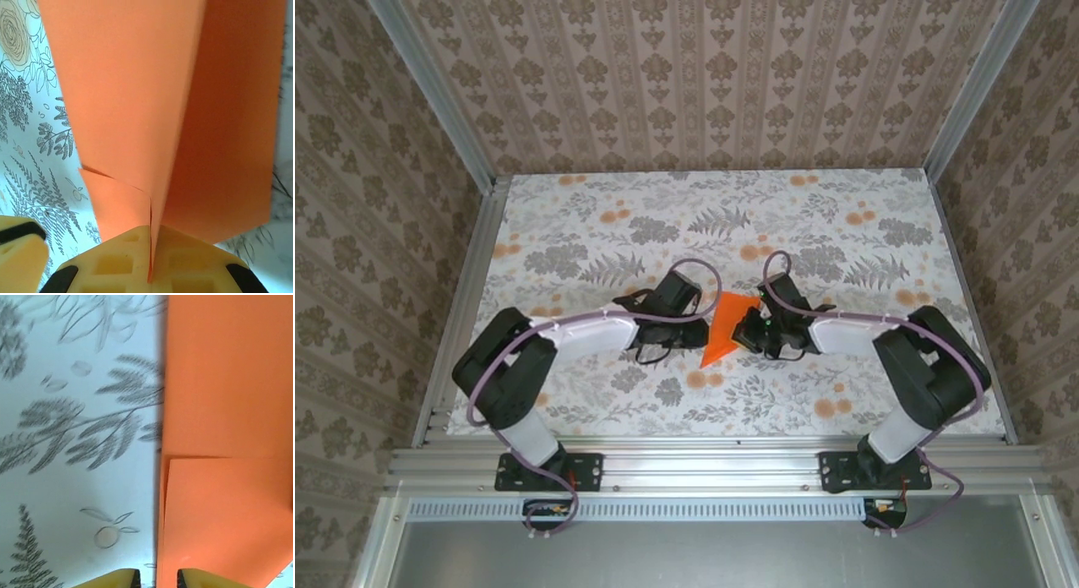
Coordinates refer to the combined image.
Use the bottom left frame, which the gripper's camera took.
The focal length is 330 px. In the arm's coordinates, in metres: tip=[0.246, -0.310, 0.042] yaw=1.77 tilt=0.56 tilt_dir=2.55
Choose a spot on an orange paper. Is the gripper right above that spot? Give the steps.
Orange paper: at (278, 385)
Spot straight below the gripper: (126, 552)
Offset right in the picture ~ 0.064 m
Offset up in the picture ~ 0.061 m
Picture right, in the arm's axes = (cos(yaw), sin(yaw)) = (cos(1.77), sin(1.77)) = (-0.198, 0.980)
Picture up, in the arm's axes = (-sin(yaw), cos(yaw)) = (-0.980, -0.198)
Move = offset right * picture right + offset up * picture up = 0.064 * (-0.198, 0.980) + 0.061 * (-0.980, -0.198) = (-0.072, 0.051) m
Target = tip + move = (0.246, -0.310) + (-0.072, 0.051) = (0.174, -0.259) m
Length of the move = sqrt((-0.072)**2 + 0.051**2) = 0.088 m
Lined up (within 0.02 m)? 0.088 >= 0.02, so no
